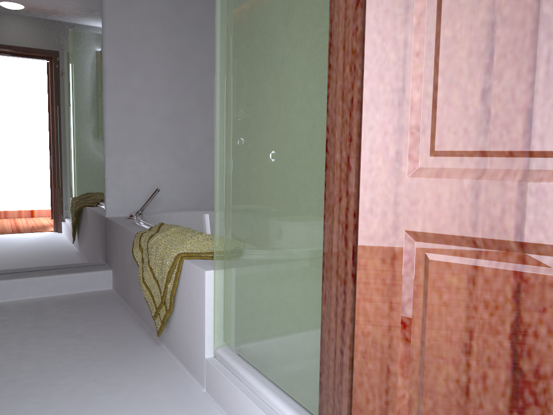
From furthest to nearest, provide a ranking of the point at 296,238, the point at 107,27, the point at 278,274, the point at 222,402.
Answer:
1. the point at 107,27
2. the point at 222,402
3. the point at 278,274
4. the point at 296,238

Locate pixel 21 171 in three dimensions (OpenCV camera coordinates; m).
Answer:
(-1.56, -0.22, 2.94)

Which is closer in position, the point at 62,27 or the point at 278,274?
the point at 278,274

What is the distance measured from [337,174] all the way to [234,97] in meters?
0.79

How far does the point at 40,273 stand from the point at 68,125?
3.12 feet

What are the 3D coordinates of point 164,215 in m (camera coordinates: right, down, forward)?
(-0.76, 0.05, 3.25)

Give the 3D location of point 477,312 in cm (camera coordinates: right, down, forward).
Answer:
(32, 16, 75)

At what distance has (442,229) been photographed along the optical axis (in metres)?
0.77

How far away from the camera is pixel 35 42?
2.92 m

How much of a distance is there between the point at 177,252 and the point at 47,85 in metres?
1.72

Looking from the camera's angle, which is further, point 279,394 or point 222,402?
point 222,402

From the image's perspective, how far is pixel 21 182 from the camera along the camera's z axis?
2.95 m

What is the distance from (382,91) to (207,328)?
3.98ft

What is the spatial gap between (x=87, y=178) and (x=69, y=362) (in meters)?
1.46

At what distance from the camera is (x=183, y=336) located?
77.0 inches

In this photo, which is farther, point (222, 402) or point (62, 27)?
point (62, 27)

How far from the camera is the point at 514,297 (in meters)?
0.72

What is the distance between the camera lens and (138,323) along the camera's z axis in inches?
97.7

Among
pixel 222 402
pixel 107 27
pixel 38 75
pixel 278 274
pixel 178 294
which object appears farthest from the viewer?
pixel 107 27

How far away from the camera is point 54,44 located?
2.97 metres

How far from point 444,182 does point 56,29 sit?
294cm

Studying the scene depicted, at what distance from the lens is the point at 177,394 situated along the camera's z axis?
174 centimetres

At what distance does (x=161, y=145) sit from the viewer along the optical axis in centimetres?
339
